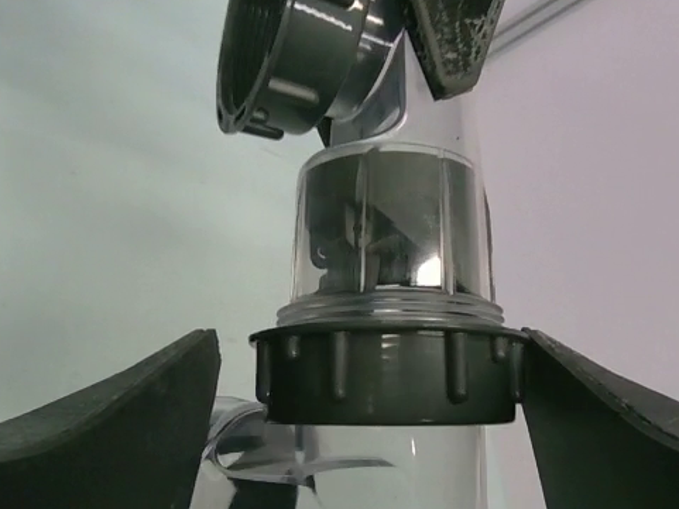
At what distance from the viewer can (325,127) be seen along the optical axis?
16.0 cm

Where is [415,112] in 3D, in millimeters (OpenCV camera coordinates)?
(19, -35, 138)

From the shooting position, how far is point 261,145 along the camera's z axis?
60.4 centimetres

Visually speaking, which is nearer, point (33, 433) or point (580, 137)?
point (33, 433)

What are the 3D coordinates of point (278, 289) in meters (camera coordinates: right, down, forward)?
(-0.058, 0.033, 0.538)

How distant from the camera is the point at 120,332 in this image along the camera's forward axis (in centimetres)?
40.1

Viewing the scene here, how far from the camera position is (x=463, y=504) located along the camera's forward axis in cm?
13.1

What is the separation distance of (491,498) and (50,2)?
709mm

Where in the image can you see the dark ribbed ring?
[390,375]

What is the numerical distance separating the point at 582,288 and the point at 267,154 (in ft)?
1.49

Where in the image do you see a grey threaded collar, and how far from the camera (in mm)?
(299, 33), 132 mm

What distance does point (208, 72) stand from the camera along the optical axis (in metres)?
0.58

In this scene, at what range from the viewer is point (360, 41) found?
0.14 meters

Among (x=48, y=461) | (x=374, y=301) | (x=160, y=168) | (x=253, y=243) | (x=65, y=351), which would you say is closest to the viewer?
(x=48, y=461)

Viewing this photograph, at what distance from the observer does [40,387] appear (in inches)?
13.69

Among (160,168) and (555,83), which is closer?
(160,168)

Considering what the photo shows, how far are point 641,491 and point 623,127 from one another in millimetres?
789

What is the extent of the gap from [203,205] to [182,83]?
5.12 inches

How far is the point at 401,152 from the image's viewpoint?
0.14 m
